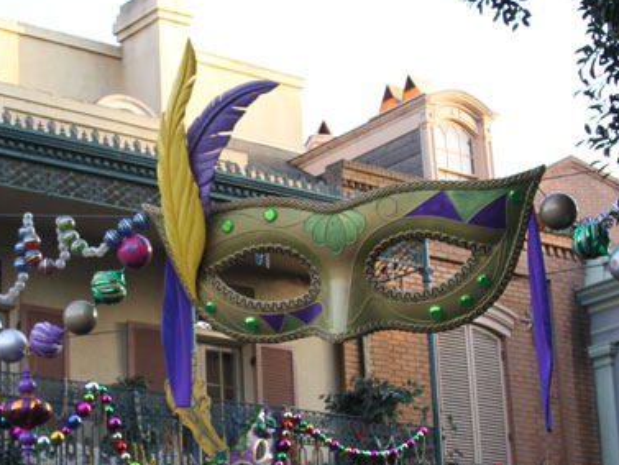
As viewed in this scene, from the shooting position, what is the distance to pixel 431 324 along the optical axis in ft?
42.6

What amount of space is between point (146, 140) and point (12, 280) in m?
2.08

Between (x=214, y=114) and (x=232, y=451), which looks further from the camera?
(x=232, y=451)

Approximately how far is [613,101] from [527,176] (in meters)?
1.48

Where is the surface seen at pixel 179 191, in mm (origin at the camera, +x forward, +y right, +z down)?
(13244, -961, -305)

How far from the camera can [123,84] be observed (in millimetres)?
22509

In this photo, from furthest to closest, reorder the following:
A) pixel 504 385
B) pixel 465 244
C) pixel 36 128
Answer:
pixel 504 385 → pixel 36 128 → pixel 465 244

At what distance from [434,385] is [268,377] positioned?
1.77 metres

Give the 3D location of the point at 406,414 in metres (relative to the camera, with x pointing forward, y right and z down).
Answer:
(19.70, 1.05, 1.99)

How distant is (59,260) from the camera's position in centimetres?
1497

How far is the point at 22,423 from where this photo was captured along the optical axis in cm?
1499

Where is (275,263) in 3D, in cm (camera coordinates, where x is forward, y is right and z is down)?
(1898, -37, 33)

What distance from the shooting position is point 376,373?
20068 millimetres

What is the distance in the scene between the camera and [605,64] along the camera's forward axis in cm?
1144

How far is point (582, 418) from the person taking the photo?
21.8 metres

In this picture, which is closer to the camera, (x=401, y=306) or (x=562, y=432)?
(x=401, y=306)

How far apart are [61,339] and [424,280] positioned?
4881mm

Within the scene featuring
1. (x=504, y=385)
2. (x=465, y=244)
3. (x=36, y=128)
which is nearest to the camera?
(x=465, y=244)

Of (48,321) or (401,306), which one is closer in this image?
(401,306)

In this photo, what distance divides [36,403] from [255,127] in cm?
873

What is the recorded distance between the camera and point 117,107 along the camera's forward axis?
20.3 metres

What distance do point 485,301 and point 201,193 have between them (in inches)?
89.0

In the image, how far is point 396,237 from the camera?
13194mm
